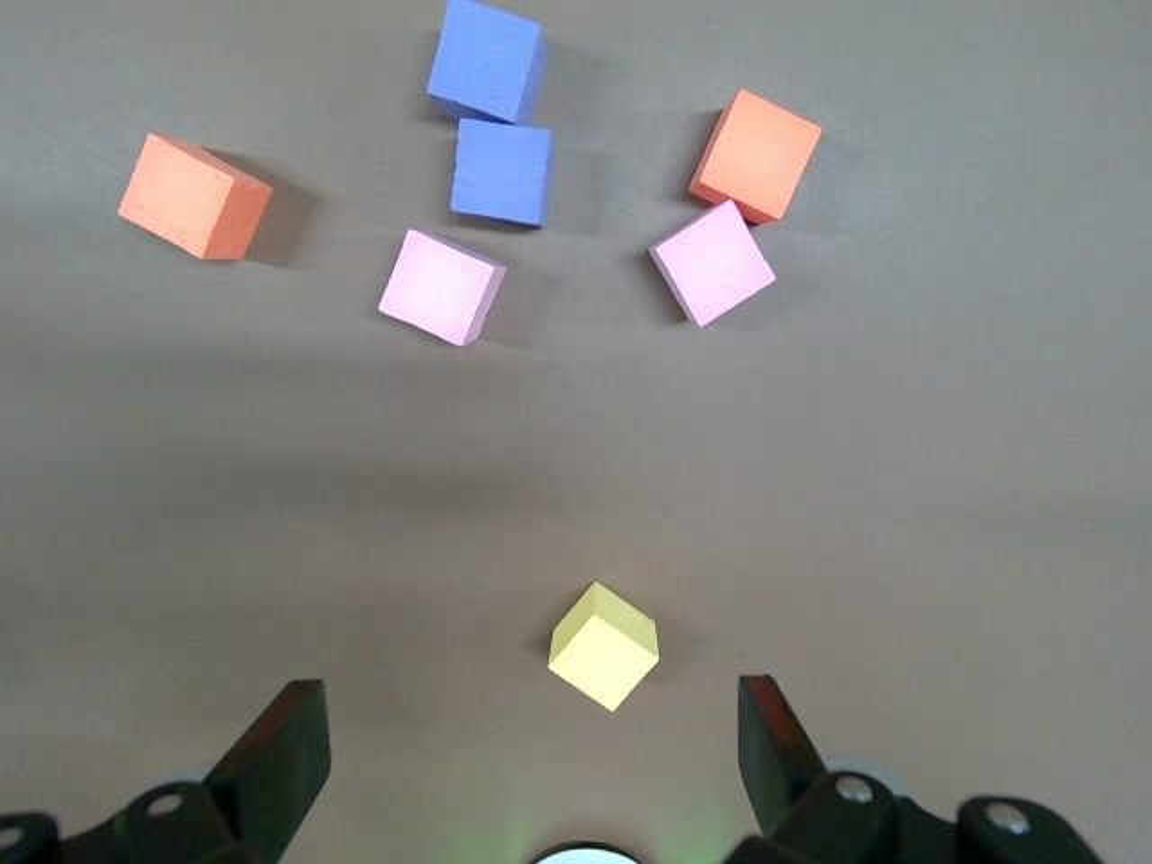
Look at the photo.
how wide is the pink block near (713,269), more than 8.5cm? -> No
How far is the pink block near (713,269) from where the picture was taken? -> About 45.9cm
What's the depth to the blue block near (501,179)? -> About 45.2cm
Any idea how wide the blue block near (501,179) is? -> About 6.2cm
